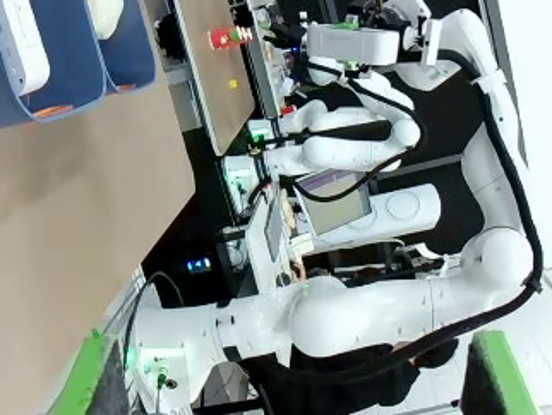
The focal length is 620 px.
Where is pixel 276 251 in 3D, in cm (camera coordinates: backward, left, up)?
(-254.9, -0.4, -18.0)

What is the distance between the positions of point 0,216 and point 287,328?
2.019 ft

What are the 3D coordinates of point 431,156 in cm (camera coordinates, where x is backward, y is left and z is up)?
(-459.0, -117.3, 37.6)

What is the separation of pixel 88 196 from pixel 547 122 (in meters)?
4.078

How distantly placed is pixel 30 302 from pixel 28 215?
0.087 metres

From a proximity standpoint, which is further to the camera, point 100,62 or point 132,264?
point 132,264

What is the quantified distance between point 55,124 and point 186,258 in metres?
2.102

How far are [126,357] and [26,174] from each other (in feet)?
1.715

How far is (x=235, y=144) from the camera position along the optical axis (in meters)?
2.524

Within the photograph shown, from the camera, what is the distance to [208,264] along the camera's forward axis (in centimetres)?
273.9

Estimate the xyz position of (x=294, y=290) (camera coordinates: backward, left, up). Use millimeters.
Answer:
(-1066, -31, -144)

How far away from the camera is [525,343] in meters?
3.554

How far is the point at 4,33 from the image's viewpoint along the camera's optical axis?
43.9 centimetres

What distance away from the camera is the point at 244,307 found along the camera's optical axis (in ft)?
3.509

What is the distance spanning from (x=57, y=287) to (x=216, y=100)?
169.8cm

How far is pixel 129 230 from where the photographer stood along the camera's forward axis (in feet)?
2.675

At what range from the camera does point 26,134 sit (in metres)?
0.592

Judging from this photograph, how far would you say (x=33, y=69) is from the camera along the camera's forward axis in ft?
1.531

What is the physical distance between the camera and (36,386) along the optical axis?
0.512m
